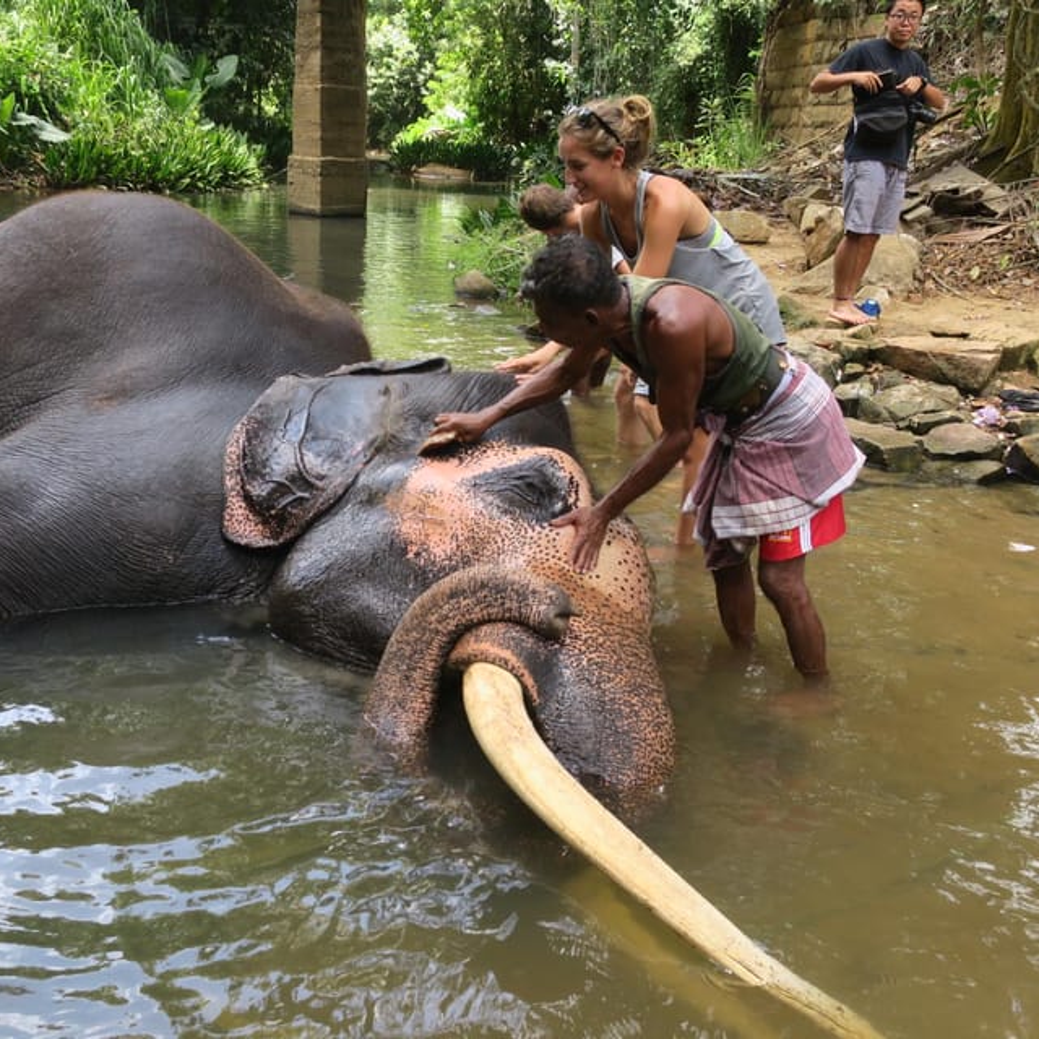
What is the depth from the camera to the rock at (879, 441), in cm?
586.5
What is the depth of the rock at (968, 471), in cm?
566.4
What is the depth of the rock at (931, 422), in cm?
609.8
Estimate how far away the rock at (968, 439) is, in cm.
579.3
